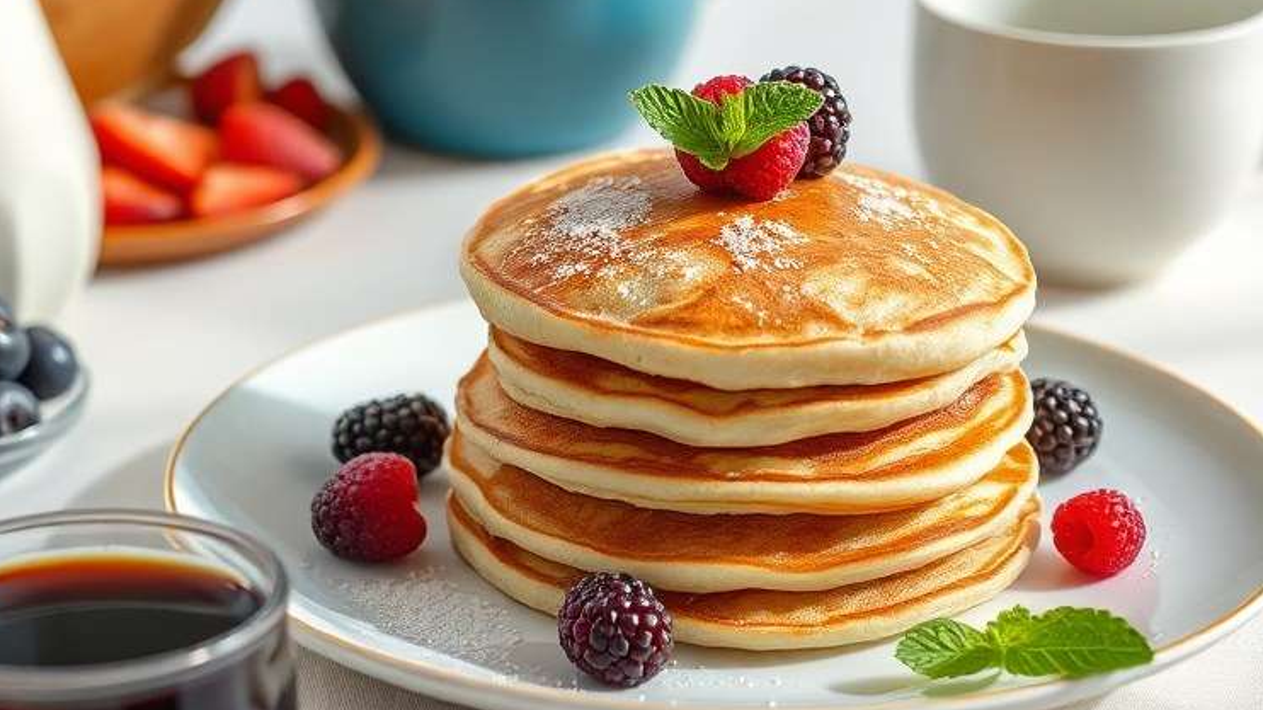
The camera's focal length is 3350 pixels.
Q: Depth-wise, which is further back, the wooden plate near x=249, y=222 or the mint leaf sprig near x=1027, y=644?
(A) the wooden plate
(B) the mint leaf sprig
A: A
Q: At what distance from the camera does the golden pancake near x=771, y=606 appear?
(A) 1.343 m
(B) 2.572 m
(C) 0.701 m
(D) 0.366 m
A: C
